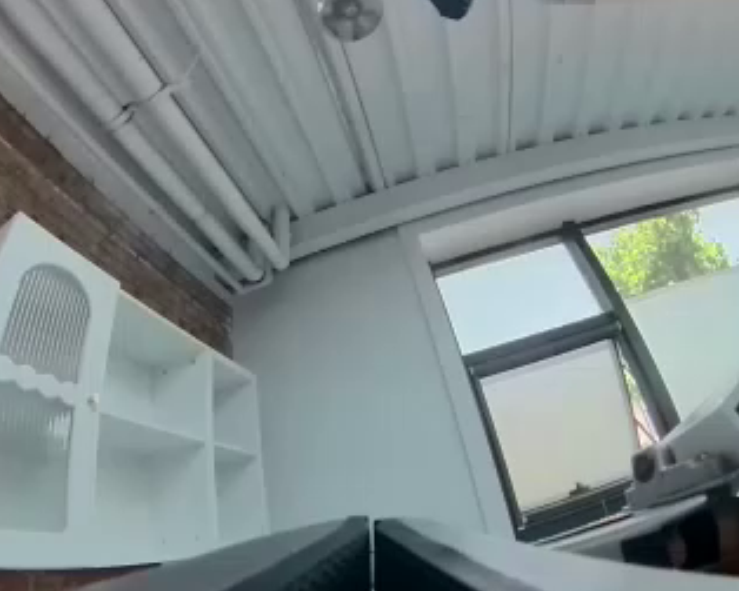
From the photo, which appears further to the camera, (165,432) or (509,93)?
(509,93)

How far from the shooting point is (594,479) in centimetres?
150.2

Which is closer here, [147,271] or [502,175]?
[147,271]

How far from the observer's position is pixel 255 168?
1773 millimetres

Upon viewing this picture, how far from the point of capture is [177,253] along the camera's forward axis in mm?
1641

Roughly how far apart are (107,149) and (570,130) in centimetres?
231.1

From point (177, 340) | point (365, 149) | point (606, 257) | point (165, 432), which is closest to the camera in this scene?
point (165, 432)

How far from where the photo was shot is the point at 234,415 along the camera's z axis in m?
1.27

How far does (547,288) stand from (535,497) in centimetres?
121.2

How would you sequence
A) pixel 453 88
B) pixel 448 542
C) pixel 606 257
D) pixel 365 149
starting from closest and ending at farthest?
pixel 448 542 < pixel 453 88 < pixel 365 149 < pixel 606 257

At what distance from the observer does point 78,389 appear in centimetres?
58.8

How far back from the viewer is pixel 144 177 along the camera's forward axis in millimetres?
1262

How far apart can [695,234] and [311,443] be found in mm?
2846

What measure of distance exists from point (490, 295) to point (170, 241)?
1.76 m

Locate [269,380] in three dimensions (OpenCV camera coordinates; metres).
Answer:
(-0.505, 0.417, 1.707)

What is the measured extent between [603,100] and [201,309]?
249.1 cm

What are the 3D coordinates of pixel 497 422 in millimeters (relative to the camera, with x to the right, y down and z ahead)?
(690, 668, 1747)

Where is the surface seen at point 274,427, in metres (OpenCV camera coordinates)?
(-0.454, 0.612, 1.561)

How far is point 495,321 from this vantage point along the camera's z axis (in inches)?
78.54

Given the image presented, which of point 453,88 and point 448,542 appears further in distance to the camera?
point 453,88

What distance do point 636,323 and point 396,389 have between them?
4.994 feet

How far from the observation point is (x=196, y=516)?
0.83 metres

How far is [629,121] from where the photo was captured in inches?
73.52
